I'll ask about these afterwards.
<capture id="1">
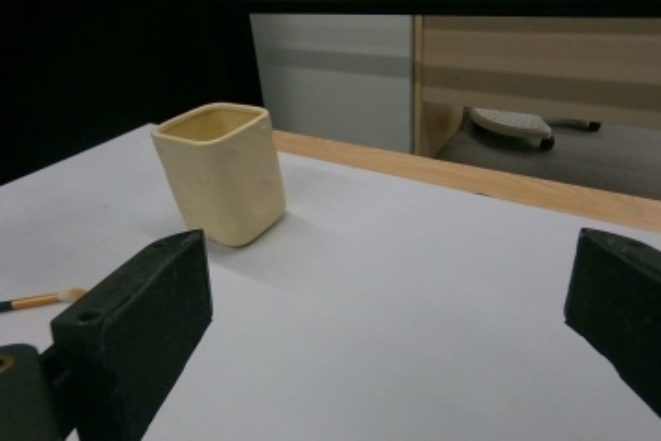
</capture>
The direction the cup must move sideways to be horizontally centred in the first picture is right.
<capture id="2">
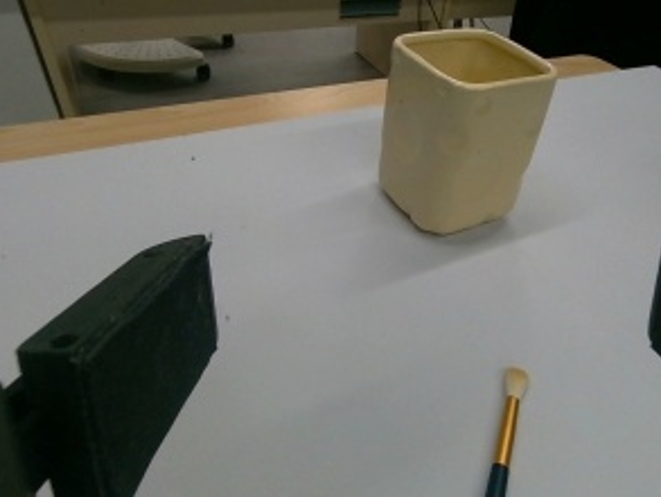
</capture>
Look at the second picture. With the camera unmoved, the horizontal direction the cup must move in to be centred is left.
